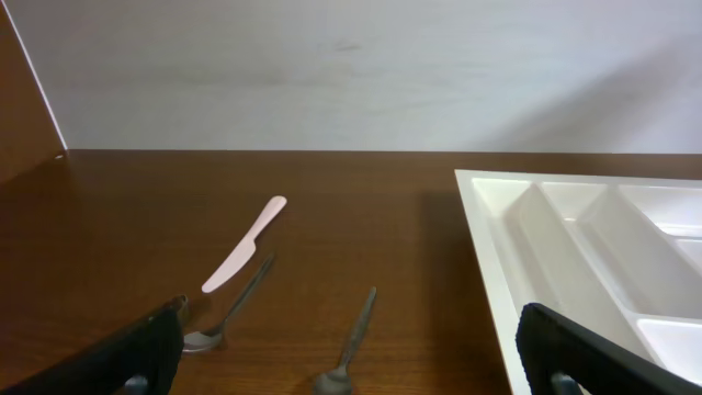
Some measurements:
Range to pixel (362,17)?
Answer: 0.517 m
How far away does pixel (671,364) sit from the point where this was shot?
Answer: 0.256 m
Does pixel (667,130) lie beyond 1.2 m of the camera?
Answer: no
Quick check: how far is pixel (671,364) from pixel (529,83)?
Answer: 0.426 m
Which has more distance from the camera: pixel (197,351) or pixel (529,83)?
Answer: pixel (529,83)
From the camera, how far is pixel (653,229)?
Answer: 0.334 m
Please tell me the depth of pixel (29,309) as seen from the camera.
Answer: 0.317 m
